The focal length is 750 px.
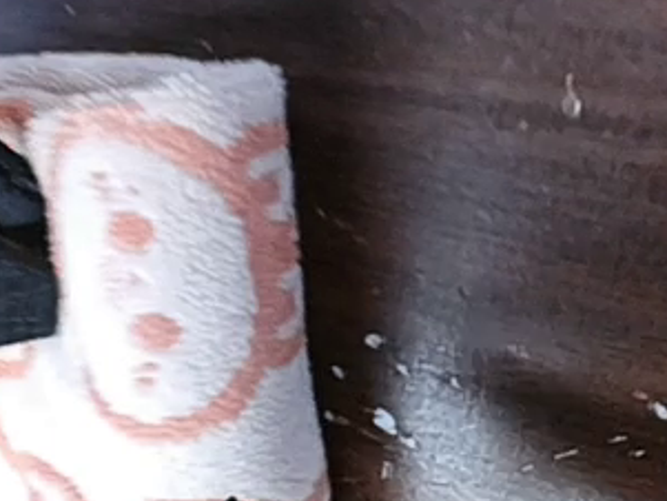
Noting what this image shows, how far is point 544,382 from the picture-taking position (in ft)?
0.398

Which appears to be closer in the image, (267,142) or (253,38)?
(267,142)

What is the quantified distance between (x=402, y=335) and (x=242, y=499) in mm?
40

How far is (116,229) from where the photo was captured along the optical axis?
0.109 m

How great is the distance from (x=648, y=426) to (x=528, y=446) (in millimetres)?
21

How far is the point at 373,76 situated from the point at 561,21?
3.4cm

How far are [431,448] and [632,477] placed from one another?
0.036 metres

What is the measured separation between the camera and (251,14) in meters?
0.136

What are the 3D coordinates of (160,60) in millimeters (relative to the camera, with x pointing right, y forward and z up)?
(-33, 136, 35)

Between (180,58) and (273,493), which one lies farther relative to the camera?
(180,58)

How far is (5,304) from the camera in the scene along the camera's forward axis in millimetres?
126

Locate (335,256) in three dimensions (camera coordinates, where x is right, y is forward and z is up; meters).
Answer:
(0.000, 0.136, -0.001)

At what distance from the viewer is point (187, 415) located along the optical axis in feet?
0.378

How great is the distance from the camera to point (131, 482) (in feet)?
0.397

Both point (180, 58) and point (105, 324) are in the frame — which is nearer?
point (105, 324)

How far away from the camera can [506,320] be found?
0.123 m

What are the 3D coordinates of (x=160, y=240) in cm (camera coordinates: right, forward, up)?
(-2.5, 10.9, 0.1)

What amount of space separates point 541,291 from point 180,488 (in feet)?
0.220

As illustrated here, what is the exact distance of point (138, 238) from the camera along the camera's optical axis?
0.109m

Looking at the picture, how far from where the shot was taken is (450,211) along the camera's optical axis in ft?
0.406
